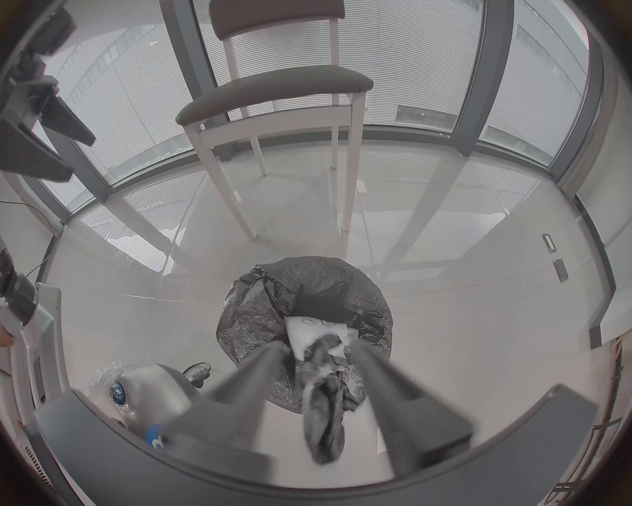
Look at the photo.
Question: Which of point (x=219, y=202) and point (x=287, y=310) is at the front, depth-wise?
a. point (x=219, y=202) b. point (x=287, y=310)
Answer: b.

Question: Compute the depth of point (x=252, y=319) in camera coordinates.
a. 15.8 cm b. 33.5 cm c. 10.9 cm d. 23.0 cm
Answer: d.

Question: What's the depth of point (x=443, y=323) in this frame?
a. 24.6 cm b. 14.3 cm c. 42.4 cm
Answer: c.

Question: Less than 80 cm between the lens and point (x=225, y=293)?
a. Yes b. No
Answer: a.

Question: How far does point (x=209, y=169) lie from the point of view of this shot?
a. 11.2 cm b. 34.9 cm c. 19.8 cm d. 6.4 cm
Answer: b.

Question: What's the distance to point (x=264, y=279) from the camera position?
a. 12.1 cm b. 17.4 cm c. 25.0 cm
Answer: c.

